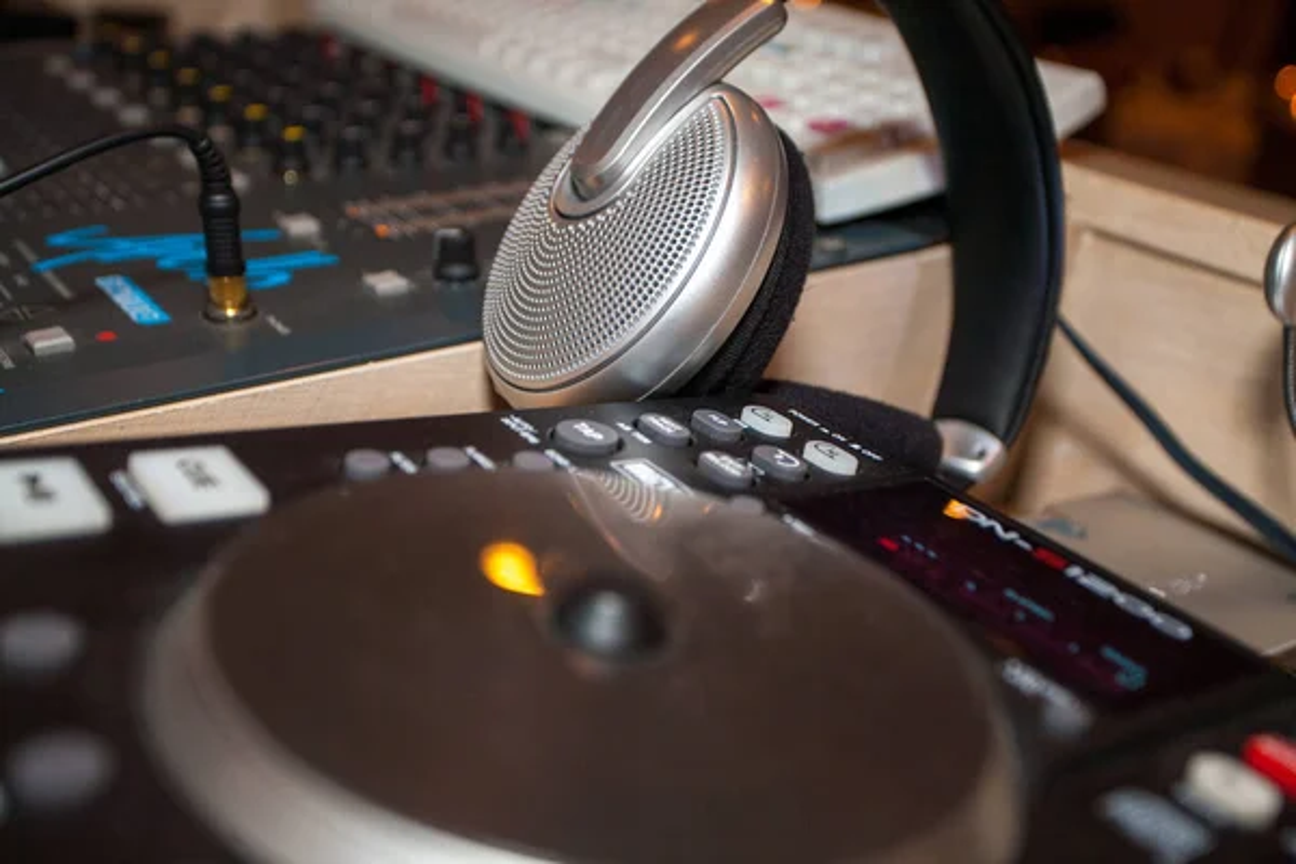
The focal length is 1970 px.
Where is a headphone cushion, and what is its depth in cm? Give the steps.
Pixel: (767, 297)
Edge pixels: (729, 392), (804, 160)
Span in the image = √((804 - 729)² + (392 - 160)²) = 244 px
Actual span ≈ 5.2 cm
Depth = focal length × actual span / span in the image = 1970 × 5.2 / 244 = 42.0 cm
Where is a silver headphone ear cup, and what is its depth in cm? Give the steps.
Pixel: (638, 264)
Edge pixels: (500, 392), (776, 135)
Span in the image = √((776 - 500)² + (392 - 135)²) = 377 px
Actual span ≈ 8.0 cm
Depth = focal length × actual span / span in the image = 1970 × 8.0 / 377 = 41.8 cm
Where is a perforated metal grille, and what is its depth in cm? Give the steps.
Pixel: (603, 258)
Edge pixels: (495, 366), (729, 137)
Span in the image = √((729 - 495)² + (366 - 137)²) = 327 px
Actual span ≈ 7.0 cm
Depth = focal length × actual span / span in the image = 1970 × 7.0 / 327 = 42.2 cm
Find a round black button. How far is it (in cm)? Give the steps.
Pixel: (610, 621)
Edge pixels: (556, 612), (664, 631)
Span in the image = √((664 - 556)² + (631 - 612)²) = 110 px
Actual span ≈ 1.8 cm
Depth = focal length × actual span / span in the image = 1970 × 1.8 / 110 = 32.2 cm
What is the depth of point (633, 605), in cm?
31.8
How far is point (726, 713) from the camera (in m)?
0.30
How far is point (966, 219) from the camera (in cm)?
52.7
